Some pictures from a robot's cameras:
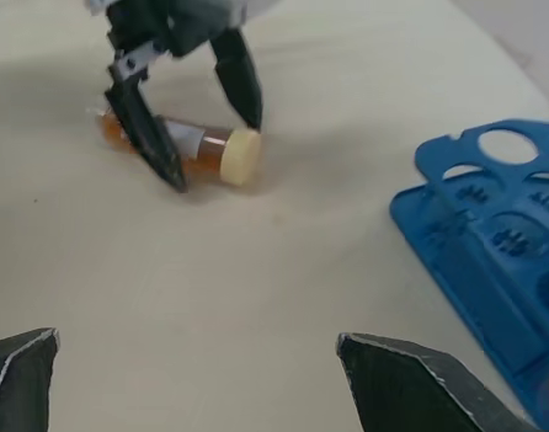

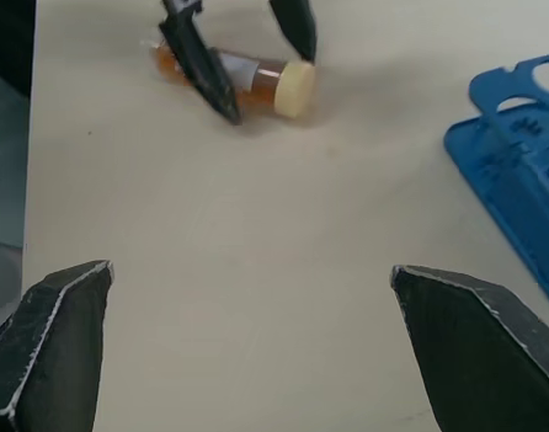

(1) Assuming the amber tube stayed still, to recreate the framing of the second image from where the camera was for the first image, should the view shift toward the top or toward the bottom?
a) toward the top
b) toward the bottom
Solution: b) toward the bottom
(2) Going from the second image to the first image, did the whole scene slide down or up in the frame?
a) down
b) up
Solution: a) down
